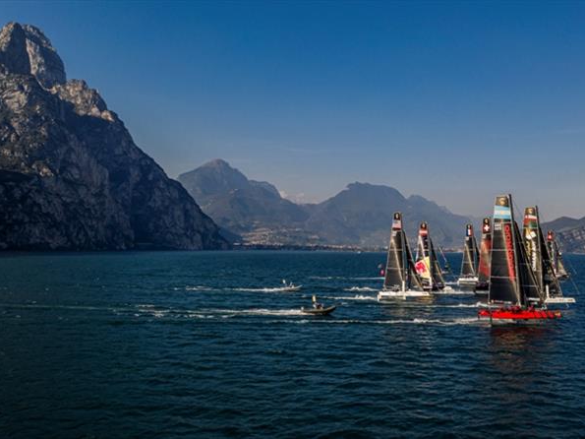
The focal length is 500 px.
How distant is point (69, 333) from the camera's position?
196 ft

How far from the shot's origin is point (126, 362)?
4637 cm

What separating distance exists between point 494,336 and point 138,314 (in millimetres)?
49303

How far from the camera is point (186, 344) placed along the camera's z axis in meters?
54.7

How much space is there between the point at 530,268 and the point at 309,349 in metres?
34.7

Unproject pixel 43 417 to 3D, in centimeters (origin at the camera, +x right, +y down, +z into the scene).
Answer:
(-1572, 1256, 3240)

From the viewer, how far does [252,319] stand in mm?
71393

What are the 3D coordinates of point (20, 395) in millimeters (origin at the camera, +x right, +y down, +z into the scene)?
(-19487, 12597, 36748)

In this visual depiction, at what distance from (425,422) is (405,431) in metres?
2.26

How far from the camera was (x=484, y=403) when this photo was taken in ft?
119

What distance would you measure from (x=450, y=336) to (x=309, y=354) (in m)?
20.4

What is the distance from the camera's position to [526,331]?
63.9 metres

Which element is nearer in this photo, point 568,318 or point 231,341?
point 231,341

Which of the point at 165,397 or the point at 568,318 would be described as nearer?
the point at 165,397

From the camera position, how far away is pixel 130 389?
3853 cm

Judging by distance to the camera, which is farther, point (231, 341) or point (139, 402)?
point (231, 341)

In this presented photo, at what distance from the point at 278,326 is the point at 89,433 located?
125 ft

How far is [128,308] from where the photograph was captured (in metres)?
80.0

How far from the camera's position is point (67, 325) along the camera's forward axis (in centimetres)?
6465

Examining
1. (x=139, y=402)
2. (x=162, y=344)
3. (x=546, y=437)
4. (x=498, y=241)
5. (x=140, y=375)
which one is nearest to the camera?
(x=546, y=437)

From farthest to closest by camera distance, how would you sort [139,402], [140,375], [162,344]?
[162,344] > [140,375] > [139,402]

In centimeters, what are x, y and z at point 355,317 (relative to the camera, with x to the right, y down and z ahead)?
(954, 1480, 7543)

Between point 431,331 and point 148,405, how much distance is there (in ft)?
133
